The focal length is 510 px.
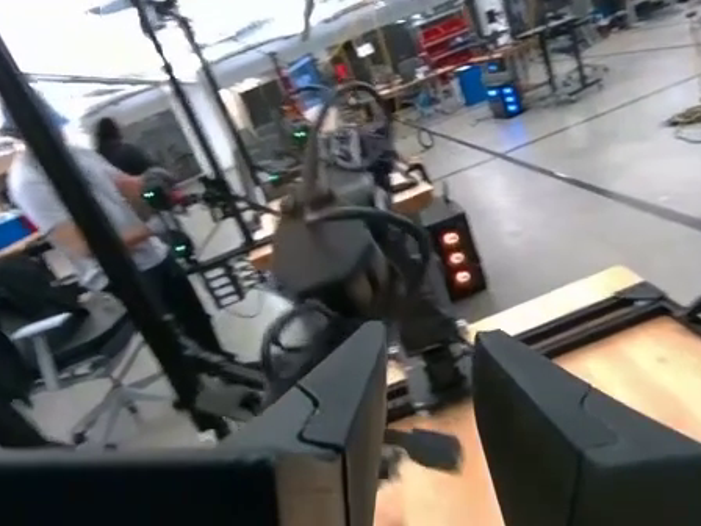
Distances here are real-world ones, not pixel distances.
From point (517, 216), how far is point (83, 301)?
2.76 metres

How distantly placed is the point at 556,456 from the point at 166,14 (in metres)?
2.58

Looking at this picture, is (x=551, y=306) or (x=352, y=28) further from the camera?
(x=352, y=28)

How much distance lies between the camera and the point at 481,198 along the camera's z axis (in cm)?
408.5

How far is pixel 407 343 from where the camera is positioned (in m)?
0.78

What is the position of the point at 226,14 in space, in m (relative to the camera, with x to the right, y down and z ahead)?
(-1.186, -2.386, 4.914)

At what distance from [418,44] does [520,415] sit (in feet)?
19.93

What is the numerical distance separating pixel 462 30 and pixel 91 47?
3.76 meters

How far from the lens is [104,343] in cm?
270.7

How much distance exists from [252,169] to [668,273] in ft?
7.50

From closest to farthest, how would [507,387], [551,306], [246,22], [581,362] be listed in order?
1. [507,387]
2. [581,362]
3. [551,306]
4. [246,22]

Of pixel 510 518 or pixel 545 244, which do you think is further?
pixel 545 244

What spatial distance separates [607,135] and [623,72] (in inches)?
70.97

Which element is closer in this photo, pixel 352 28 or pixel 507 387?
pixel 507 387

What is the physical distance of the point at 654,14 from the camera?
18.784 ft

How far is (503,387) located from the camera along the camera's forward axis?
0.08 metres

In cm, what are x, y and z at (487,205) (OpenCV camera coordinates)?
(107.6, -44.8, 389.9)

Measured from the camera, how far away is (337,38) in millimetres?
5358

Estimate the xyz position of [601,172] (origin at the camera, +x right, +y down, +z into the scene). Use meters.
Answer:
(1.856, -0.665, 3.601)

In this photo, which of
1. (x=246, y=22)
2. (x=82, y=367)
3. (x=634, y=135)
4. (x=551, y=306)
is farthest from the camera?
(x=246, y=22)

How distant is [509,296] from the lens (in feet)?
8.57

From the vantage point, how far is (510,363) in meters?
0.08

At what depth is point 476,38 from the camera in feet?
18.35
